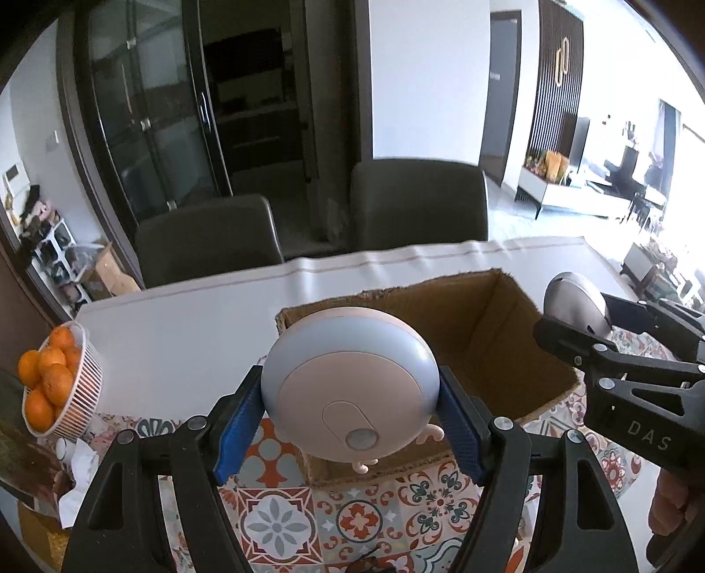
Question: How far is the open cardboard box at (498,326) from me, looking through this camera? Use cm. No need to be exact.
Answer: 27 centimetres.

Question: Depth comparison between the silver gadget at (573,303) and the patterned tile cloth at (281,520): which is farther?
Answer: The patterned tile cloth.

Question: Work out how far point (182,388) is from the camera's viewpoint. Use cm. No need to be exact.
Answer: 33 centimetres.

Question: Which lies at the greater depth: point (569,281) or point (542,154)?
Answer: Point (542,154).

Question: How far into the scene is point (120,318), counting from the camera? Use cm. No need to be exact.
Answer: 43 centimetres.

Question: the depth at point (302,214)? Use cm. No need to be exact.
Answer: 201 centimetres.

